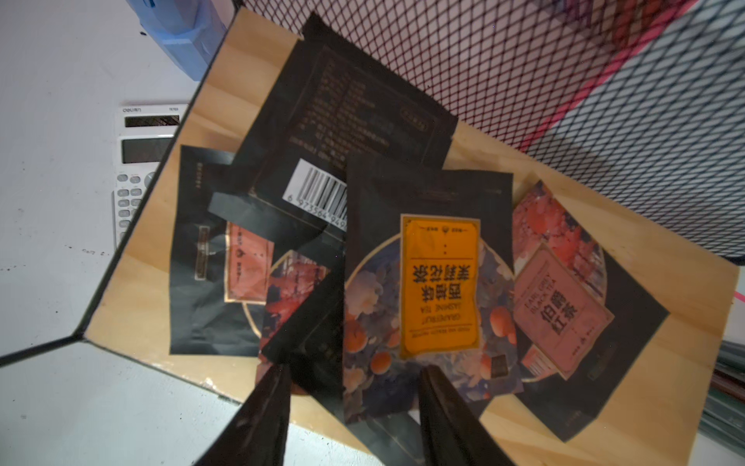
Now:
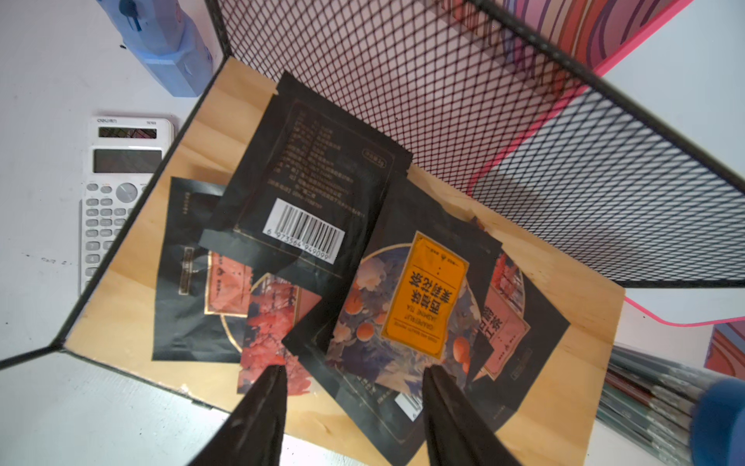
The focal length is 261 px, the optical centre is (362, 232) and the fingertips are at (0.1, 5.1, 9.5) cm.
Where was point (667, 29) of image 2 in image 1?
out of view
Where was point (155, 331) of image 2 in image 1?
[171, 322]
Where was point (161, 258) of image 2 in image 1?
[174, 239]
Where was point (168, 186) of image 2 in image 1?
[178, 156]
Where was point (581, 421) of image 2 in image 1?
[679, 432]
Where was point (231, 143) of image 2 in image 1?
[244, 106]
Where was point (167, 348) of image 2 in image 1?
[185, 341]
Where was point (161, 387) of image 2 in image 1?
[185, 381]
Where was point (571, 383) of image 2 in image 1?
[669, 385]
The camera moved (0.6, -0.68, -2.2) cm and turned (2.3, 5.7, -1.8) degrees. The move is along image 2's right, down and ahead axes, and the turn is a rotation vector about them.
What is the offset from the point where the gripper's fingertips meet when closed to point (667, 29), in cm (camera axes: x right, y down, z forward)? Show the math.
In image 1: out of view, so can't triangulate
Depth ~ 14.7 cm
Right of the camera ~ 17.3 cm
Down from the camera ~ -10.7 cm
Offset = (right, down, depth) - fingertips = (17.3, -10.7, 14.7) - (0.1, 5.1, 9.5) = (17.2, -15.8, 5.2) cm
If I closed now, would that point be between the fingertips? no
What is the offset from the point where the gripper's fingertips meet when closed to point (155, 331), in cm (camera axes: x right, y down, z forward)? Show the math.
In image 1: (171, 322)
Lens distortion: small
Without the rotation = (171, 322) rotated by (-2.3, -5.7, 1.8) degrees = (121, 335)
Shift in x = 121 - 155 = -34 px
Pixels from centre = 121 - 362 = -241 px
Depth = (focal length * move right - pixels from centre * move ahead) / shift = (261 * 0.6 - (-241) * (-2.2)) / (-34) = (156.6 - 530.2) / (-34) = -373.6 / (-34) = 11.0 cm
Right of the camera ~ -8.8 cm
Down from the camera ~ 3.9 cm
Offset = (right, down, depth) - fingertips = (-8.8, 3.9, 11.0) - (0.1, 5.1, 9.5) = (-8.9, -1.2, 1.5) cm
If I closed now, would that point be between the fingertips? no
